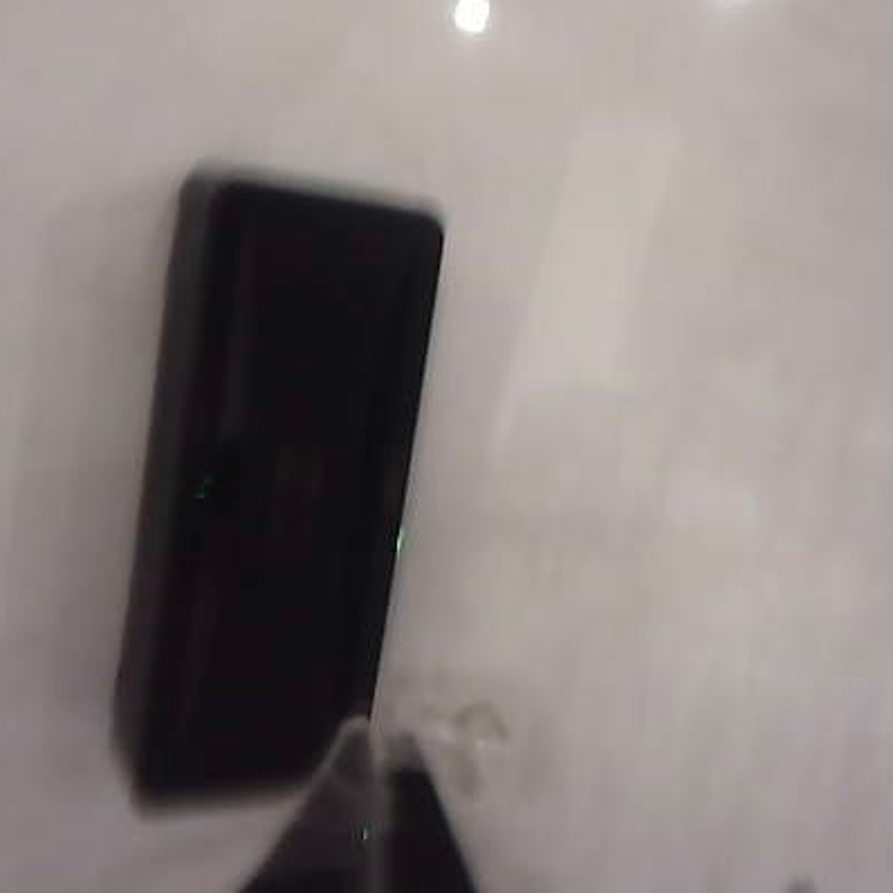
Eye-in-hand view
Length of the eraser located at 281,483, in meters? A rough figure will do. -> 0.13 m.
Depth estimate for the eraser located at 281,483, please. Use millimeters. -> 215 mm.
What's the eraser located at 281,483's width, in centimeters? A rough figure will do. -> 6 cm.
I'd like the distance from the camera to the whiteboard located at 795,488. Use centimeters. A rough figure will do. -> 30 cm.
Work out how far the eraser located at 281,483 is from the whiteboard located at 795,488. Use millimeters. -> 158 mm.
